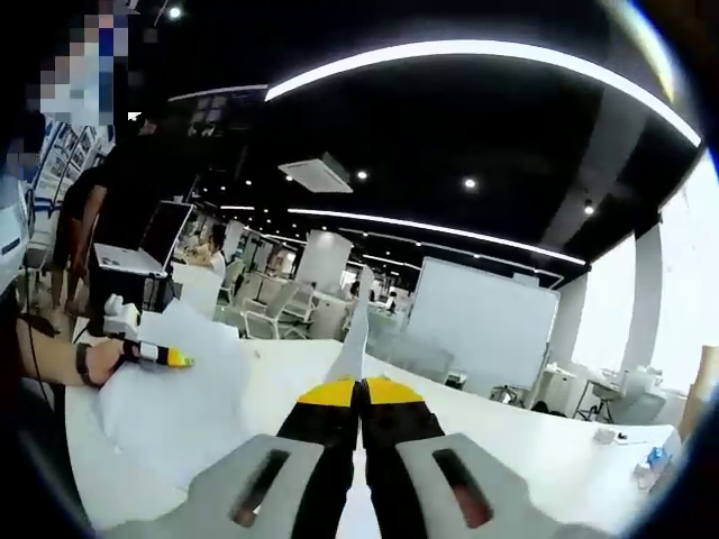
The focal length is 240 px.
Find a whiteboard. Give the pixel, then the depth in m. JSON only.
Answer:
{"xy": [483, 320], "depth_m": 1.183}

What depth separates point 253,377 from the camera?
1.711ft

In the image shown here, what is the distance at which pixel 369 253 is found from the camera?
5.073m

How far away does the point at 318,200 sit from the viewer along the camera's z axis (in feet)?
15.410

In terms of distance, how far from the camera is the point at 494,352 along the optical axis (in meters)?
1.125

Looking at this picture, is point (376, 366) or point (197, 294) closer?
point (376, 366)

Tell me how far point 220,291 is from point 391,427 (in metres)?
2.928

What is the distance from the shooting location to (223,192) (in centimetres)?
466.0

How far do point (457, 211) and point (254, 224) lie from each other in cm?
409.5

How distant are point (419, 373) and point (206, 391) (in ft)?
3.339

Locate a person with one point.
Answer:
(101, 202)

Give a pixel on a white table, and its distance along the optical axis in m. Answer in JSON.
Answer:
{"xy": [506, 438], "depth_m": 0.474}

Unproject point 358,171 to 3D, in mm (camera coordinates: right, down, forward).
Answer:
(-18, -1522, 3329)

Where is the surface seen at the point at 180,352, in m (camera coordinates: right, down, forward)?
(-0.301, 0.133, 0.296)

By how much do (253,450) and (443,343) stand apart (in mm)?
1325

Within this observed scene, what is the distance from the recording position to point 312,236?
4.898m

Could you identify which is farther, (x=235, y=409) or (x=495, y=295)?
(x=495, y=295)

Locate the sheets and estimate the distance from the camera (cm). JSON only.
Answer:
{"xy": [191, 404], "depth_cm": 26.4}

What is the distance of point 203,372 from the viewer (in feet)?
1.020

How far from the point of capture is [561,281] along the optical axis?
4107mm

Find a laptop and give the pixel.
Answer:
[129, 261]

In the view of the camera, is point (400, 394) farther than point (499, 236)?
No
